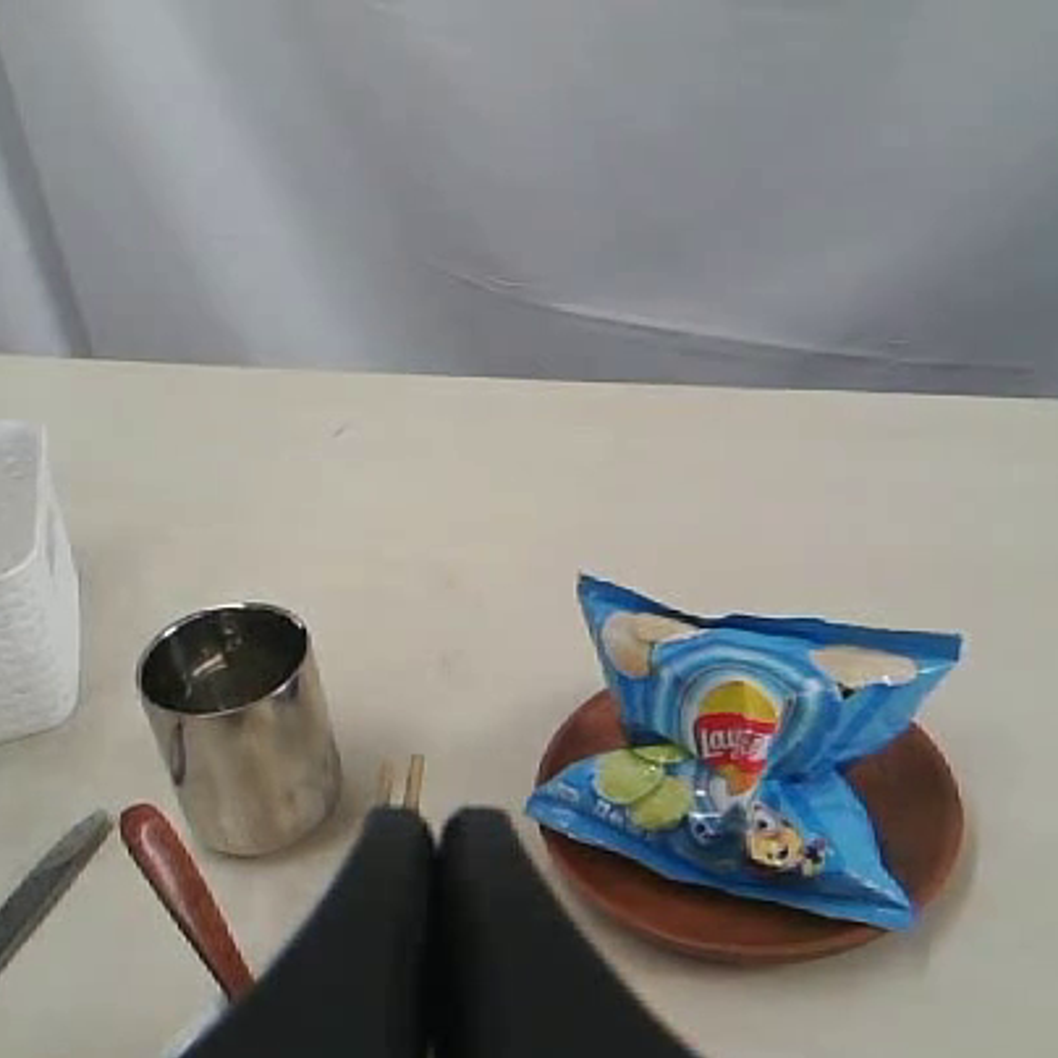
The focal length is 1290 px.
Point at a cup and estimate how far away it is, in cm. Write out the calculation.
Pixel: (229, 679)
Opposite edges: (210, 608), (269, 849)
Apparent span = sqrt((269 - 210)**2 + (849 - 608)**2) = 248 px
Actual span ~ 9.8 cm
Distance from the camera = focal length * actual span / apparent span = 1290 * 9.8 / 248 = 51.0 cm
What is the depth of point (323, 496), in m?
0.718
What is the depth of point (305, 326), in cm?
113.5
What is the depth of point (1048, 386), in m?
0.931
